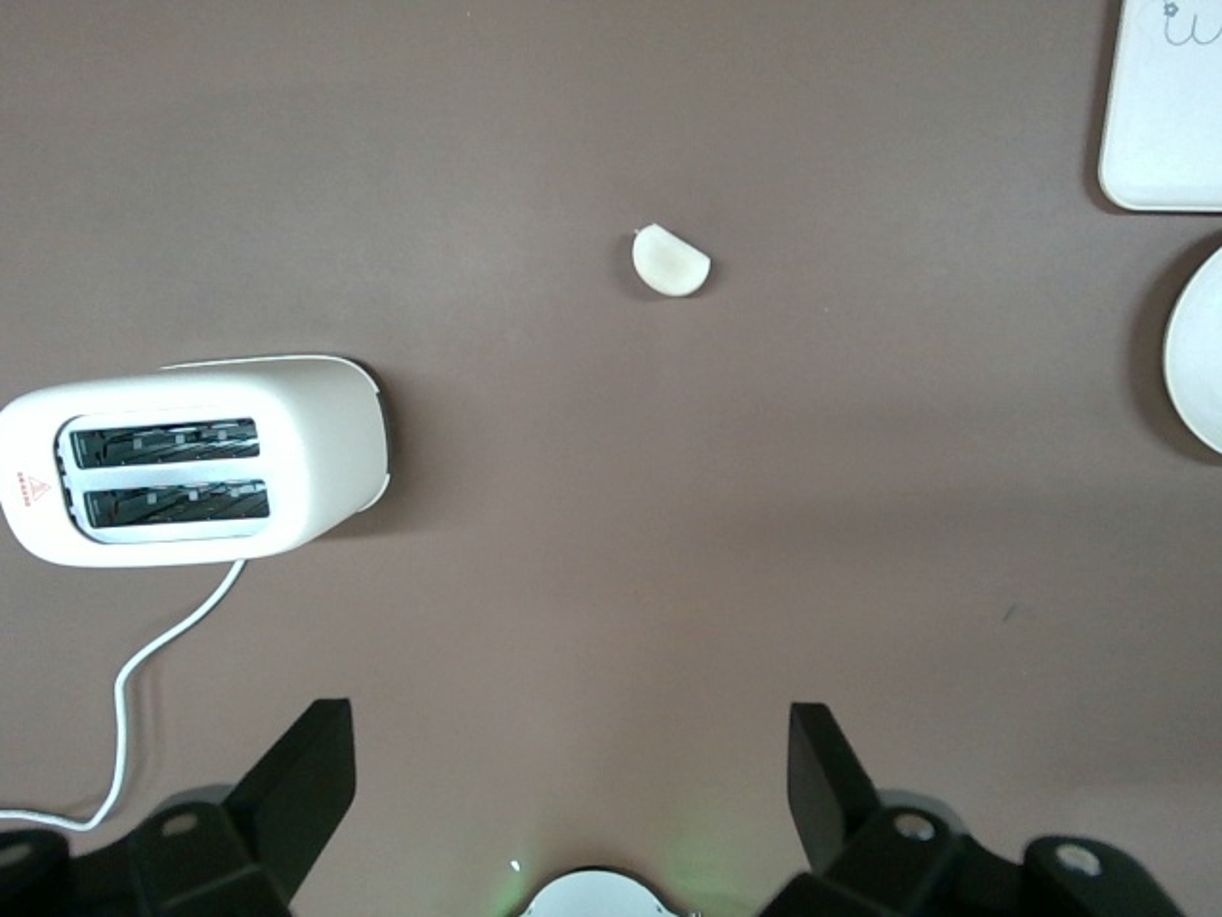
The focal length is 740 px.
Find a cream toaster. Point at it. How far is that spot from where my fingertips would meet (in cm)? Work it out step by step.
Where the fingertips would meet: pixel (570, 746), depth ≈ 16.4 cm
Cream toaster: pixel (191, 461), depth ≈ 50.7 cm
Forward = object depth - fingertip depth = 50.7 - 16.4 = 34.3 cm
Right of the fingertips ≈ -28.3 cm
Down from the fingertips ≈ -6.6 cm
Total distance = sqrt(forward^2 + right^2 + down^2) = sqrt(34.3^2 + (-28.3)^2 + (-6.6)^2) = 45.0 cm
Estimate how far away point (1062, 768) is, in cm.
67.4
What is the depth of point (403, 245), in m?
0.605
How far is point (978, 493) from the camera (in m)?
0.630
